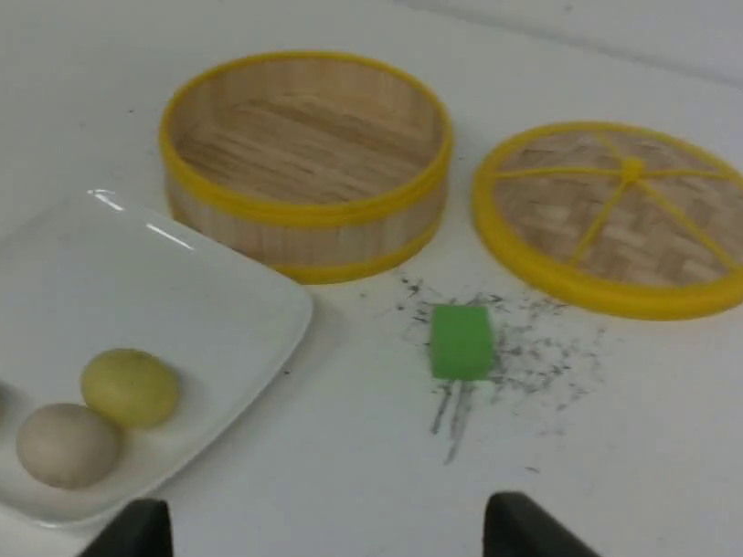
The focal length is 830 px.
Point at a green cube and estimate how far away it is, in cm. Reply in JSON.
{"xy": [461, 342], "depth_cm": 50.0}
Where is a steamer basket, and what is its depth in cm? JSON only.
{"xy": [305, 215], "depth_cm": 55.0}
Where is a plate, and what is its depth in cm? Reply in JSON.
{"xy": [75, 265], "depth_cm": 59.9}
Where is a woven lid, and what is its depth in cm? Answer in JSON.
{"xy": [624, 219], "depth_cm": 58.4}
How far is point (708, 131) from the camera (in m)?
0.717
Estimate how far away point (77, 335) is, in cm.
54.9
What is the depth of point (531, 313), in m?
0.564
